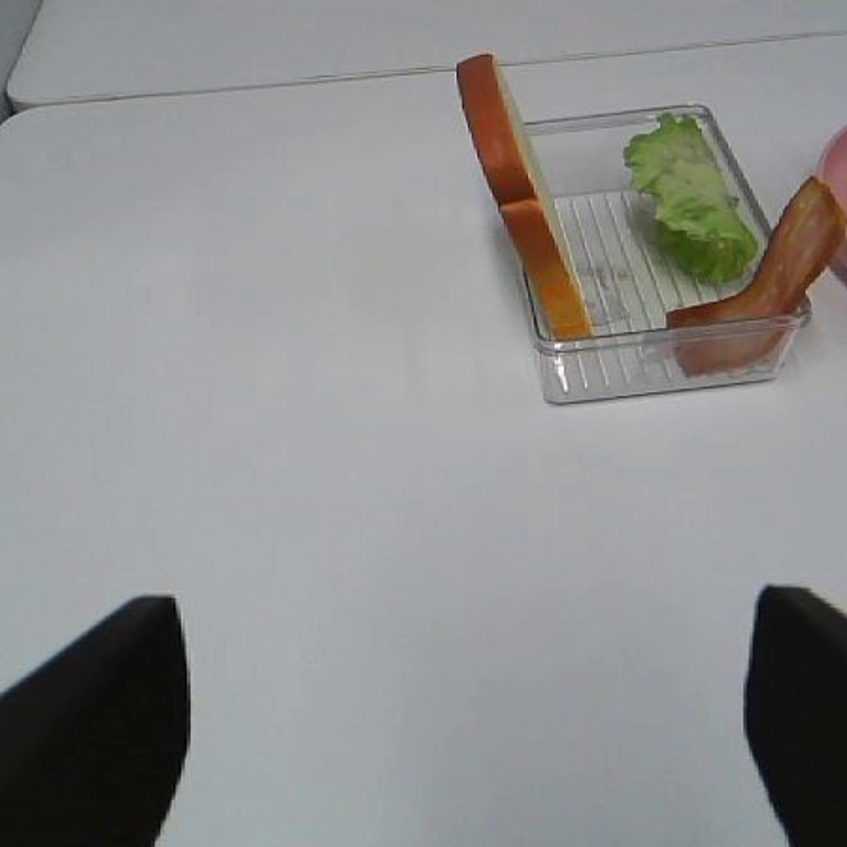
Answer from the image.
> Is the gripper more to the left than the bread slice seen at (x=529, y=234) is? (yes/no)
Yes.
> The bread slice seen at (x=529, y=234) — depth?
About 17.4 inches.
